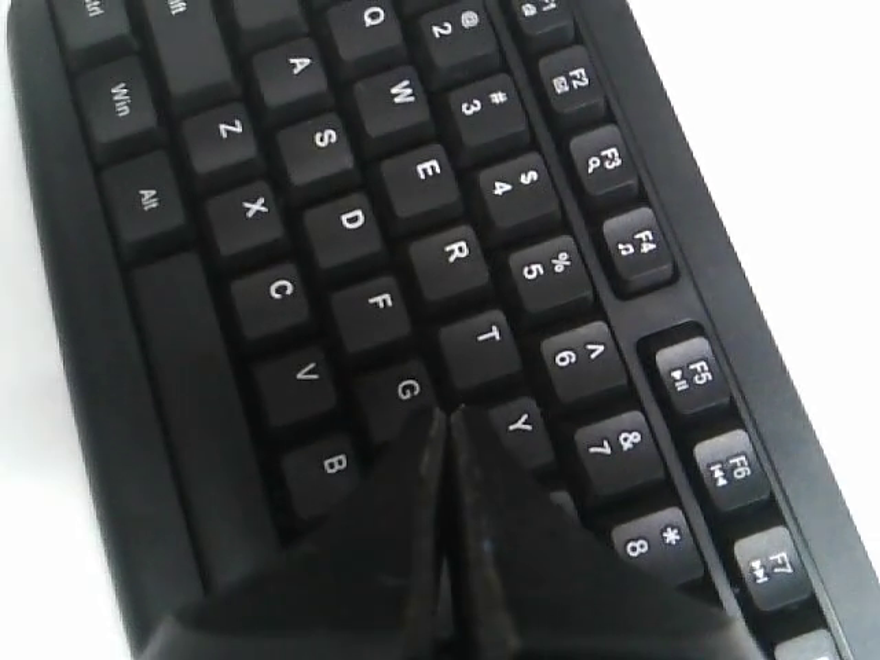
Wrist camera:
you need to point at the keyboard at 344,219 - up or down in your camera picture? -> up
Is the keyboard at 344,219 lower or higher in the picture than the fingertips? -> higher
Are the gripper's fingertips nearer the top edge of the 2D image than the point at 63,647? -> yes
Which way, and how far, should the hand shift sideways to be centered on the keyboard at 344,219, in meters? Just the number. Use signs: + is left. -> 0.021
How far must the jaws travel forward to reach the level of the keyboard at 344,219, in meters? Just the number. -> 0.041
